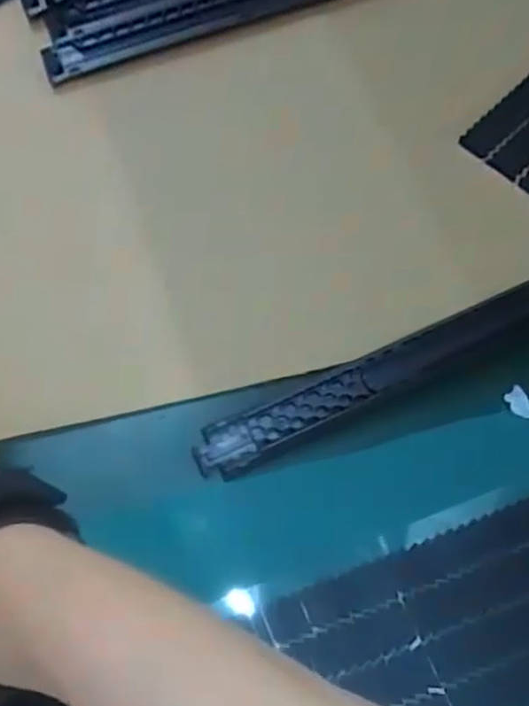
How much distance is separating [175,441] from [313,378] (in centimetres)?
7.1

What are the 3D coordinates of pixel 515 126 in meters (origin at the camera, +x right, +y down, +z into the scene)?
(0.131, -0.116, 0.414)

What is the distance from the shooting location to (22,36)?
43.6 centimetres

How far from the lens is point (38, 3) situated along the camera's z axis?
434 mm

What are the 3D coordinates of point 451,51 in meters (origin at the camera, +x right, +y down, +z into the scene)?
(0.100, -0.160, 0.430)

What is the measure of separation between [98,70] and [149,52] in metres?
0.031

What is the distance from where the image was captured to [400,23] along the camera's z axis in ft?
1.455

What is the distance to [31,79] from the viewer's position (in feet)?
1.357

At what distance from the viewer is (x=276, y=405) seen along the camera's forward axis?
1.084 feet

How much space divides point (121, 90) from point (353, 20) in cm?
13.8

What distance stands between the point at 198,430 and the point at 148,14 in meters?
0.256

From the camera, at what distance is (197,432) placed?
0.326 meters

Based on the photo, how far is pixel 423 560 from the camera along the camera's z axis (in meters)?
0.306

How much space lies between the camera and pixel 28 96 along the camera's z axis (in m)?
0.414

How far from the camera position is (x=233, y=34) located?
0.438 metres

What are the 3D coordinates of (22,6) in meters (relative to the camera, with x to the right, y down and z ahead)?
(-0.146, -0.201, 0.444)

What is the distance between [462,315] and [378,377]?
0.177 ft
